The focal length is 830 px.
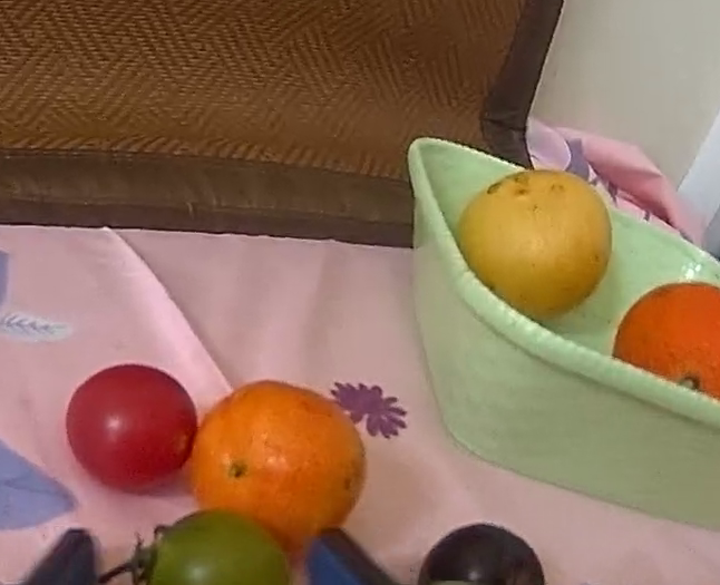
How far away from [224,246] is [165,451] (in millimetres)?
143

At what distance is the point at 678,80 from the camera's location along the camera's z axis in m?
0.596

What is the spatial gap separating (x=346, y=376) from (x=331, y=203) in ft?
0.409

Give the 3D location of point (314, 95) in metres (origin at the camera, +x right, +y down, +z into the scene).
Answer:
(-0.021, -0.100, 0.414)

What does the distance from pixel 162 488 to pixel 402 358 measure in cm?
12.0

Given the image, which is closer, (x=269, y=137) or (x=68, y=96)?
(x=68, y=96)

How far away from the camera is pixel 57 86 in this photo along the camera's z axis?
13.32 inches

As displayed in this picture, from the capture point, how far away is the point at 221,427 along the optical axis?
17.3cm

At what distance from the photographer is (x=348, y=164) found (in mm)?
397

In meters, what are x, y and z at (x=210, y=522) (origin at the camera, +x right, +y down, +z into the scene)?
(-0.028, 0.044, 0.153)

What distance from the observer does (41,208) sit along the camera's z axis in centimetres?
28.5

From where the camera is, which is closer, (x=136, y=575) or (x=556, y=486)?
(x=136, y=575)

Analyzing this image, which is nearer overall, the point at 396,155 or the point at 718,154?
the point at 396,155

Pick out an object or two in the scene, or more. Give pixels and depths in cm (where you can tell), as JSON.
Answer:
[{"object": "dark plum", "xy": [484, 564]}, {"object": "yellow fruit", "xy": [534, 241], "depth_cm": 31.8}, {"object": "green tomato", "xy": [216, 578], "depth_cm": 14.6}, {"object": "big orange", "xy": [696, 344], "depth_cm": 26.8}, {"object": "light green bowl", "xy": [554, 417], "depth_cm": 23.5}, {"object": "red tomato", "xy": [130, 428], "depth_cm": 17.3}]

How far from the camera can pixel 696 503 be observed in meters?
0.258

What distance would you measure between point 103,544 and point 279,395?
0.050 m

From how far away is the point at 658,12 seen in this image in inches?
21.32

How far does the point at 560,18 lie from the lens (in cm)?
49.9
